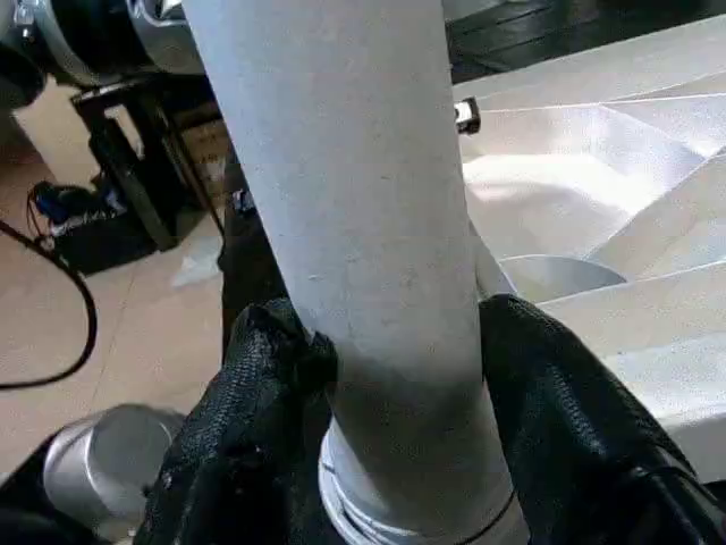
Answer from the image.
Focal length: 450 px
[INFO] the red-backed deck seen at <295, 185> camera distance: not found
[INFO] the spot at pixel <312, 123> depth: 5.5 cm
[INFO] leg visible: YES
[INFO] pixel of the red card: not found
